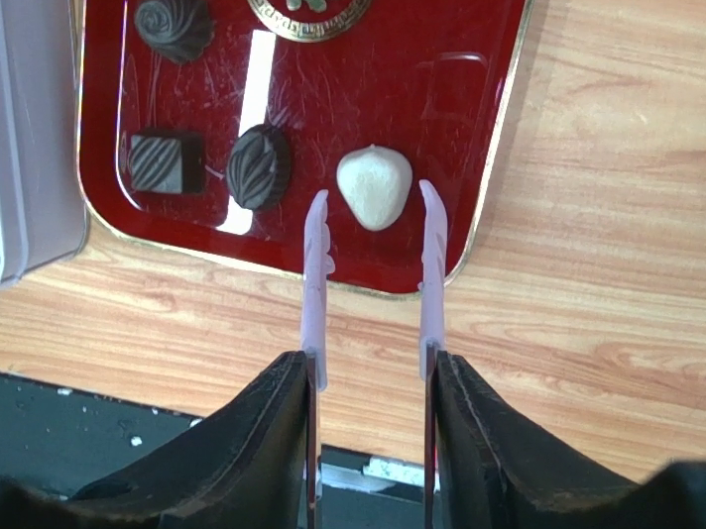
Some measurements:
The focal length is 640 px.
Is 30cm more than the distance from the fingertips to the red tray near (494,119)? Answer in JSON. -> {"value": true}
